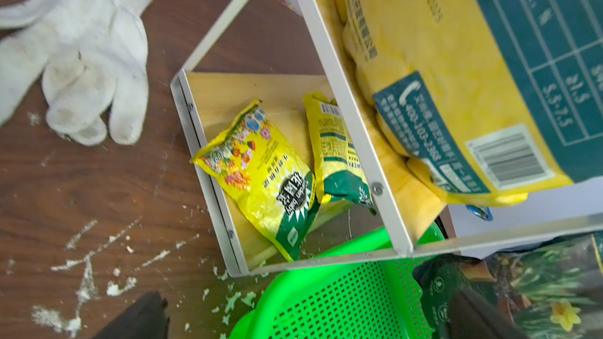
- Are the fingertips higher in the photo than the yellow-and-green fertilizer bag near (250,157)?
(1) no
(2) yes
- (1)
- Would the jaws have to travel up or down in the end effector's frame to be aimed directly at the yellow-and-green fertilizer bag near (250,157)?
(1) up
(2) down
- (2)
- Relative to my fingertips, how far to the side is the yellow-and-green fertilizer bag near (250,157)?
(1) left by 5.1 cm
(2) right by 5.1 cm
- (1)
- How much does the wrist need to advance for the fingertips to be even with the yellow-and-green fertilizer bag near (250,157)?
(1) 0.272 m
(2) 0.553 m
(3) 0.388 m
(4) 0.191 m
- (4)
